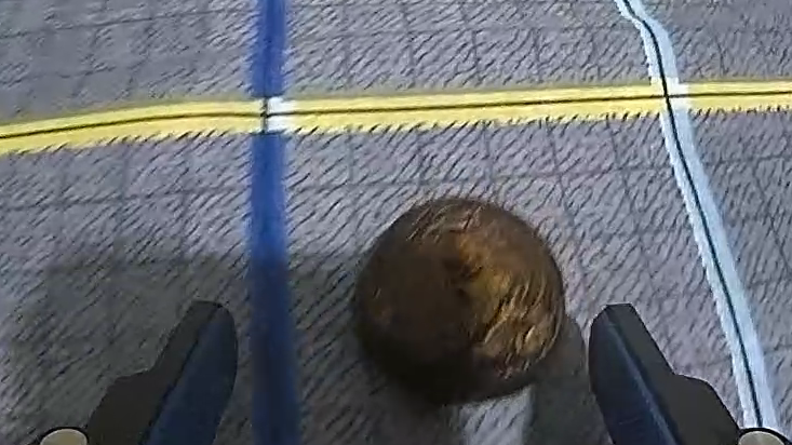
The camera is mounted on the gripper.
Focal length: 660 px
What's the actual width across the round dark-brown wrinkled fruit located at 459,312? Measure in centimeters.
3.8

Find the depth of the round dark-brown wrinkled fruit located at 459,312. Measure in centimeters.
11.1

